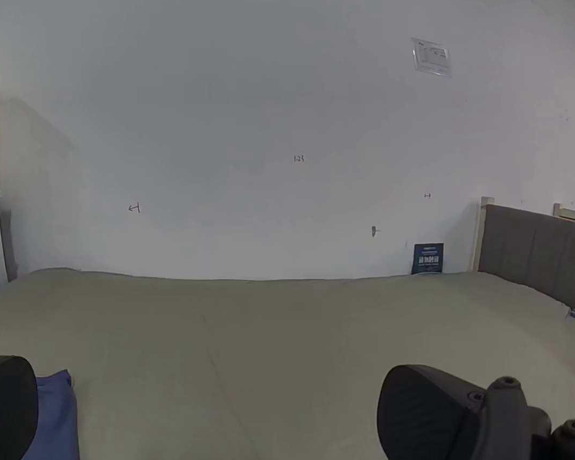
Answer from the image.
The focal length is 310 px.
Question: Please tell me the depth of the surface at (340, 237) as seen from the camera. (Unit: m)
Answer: 1.261 m

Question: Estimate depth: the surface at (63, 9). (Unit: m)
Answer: 0.844 m

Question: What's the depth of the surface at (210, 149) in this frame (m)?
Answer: 1.100 m

